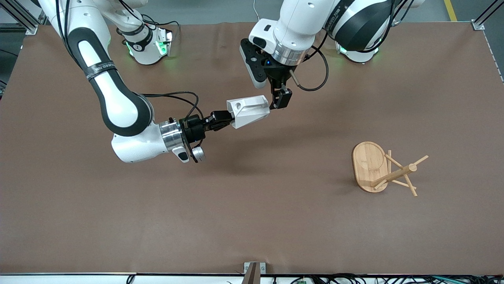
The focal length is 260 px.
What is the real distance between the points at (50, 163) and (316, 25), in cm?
124.1
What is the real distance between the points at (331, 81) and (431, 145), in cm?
52.1
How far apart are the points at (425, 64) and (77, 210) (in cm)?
173.1
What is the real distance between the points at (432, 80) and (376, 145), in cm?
47.8
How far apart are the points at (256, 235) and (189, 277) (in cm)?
29.3
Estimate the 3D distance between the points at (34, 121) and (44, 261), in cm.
63.3
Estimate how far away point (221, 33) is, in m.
1.352
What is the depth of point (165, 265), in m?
0.976
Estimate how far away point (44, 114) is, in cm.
121.3
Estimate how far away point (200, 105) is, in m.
1.218
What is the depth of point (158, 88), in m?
1.258
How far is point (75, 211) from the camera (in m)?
1.053
